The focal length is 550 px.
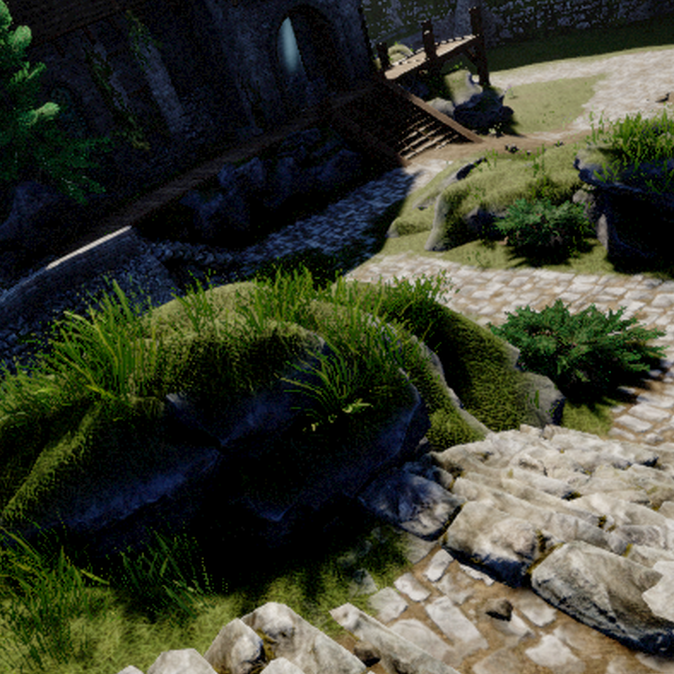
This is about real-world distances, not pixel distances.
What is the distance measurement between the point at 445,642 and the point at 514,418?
153 inches

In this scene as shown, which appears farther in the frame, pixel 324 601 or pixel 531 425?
pixel 531 425

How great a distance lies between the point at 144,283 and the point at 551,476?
1380 cm

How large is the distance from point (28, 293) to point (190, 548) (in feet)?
43.8

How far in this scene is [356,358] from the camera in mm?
5277

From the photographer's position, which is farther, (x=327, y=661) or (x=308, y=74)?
(x=308, y=74)

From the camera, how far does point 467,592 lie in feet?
12.0

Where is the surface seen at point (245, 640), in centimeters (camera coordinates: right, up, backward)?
(-58, -192, -320)

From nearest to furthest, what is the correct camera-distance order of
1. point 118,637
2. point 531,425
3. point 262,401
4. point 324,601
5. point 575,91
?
1. point 118,637
2. point 324,601
3. point 262,401
4. point 531,425
5. point 575,91

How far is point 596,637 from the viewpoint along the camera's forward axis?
321 cm

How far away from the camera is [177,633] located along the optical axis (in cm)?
351

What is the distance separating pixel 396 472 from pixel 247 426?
54.4 inches

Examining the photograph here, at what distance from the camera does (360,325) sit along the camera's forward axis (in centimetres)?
567

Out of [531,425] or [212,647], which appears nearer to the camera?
[212,647]

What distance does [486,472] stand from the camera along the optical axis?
206 inches

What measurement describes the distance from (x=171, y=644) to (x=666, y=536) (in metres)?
3.62

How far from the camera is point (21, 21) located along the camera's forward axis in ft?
69.7

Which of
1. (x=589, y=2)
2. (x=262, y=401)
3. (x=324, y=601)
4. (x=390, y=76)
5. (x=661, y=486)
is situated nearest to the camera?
(x=324, y=601)

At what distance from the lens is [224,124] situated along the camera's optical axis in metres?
26.5

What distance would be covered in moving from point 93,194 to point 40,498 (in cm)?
1948

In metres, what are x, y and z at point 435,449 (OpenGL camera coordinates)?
(1.07, -1.27, -5.99)

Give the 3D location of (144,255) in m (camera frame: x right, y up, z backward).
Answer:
(-5.83, 2.34, -16.62)

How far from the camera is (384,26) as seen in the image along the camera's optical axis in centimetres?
5611
